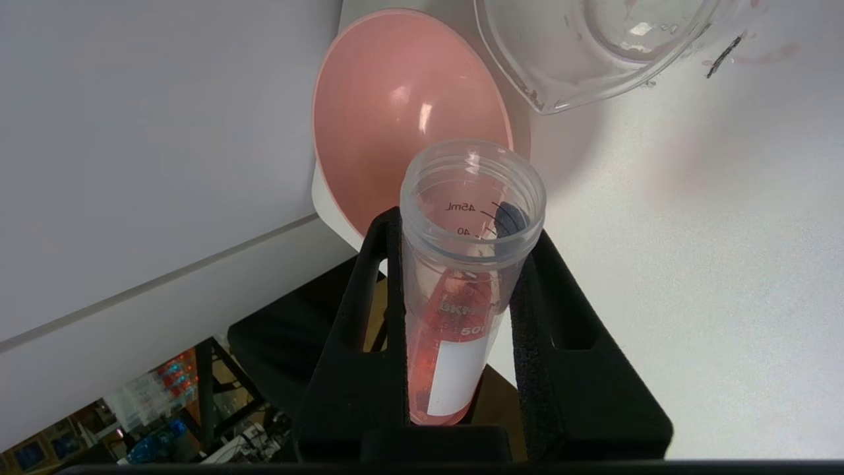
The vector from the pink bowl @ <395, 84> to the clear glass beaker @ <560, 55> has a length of 107 millimeters.
